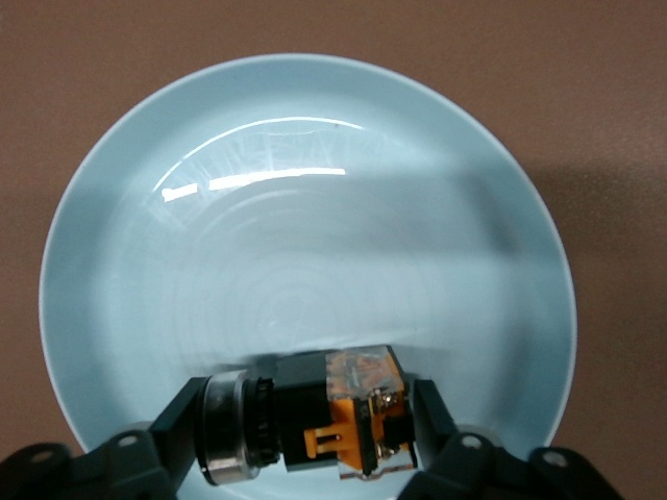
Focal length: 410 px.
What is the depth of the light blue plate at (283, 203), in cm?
13.8
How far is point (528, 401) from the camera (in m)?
0.139
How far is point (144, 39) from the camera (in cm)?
14.8
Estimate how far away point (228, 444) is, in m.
0.120
